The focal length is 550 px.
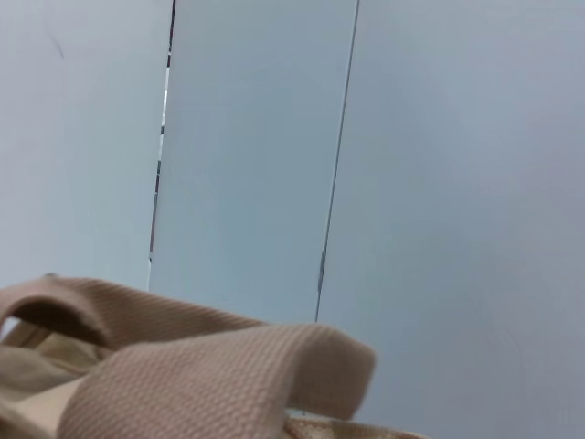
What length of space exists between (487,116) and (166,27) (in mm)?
574

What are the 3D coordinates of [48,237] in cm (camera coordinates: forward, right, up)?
(81.8, -36.6, -2.4)

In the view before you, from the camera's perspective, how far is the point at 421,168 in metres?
0.51

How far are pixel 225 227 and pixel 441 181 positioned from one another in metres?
0.35

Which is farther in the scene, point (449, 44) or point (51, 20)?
point (51, 20)

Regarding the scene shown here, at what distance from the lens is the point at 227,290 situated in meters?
0.75

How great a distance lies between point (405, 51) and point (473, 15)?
0.07 meters

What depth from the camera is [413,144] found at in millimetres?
522

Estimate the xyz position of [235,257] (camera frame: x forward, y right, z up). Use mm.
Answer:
(737, -84, -49)

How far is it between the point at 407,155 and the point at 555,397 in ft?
0.79

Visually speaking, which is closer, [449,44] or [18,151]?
[449,44]

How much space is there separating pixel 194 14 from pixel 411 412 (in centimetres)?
62.7

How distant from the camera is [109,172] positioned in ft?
2.79

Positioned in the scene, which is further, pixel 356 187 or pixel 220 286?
pixel 220 286

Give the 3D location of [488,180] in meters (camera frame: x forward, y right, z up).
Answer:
(0.464, 0.158, 0.033)

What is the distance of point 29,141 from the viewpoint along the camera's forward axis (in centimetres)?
77.7

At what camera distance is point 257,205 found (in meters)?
0.71

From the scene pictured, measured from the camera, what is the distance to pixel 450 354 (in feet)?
1.58

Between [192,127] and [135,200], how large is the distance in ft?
0.52

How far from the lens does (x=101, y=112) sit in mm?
826

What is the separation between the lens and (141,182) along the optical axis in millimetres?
883
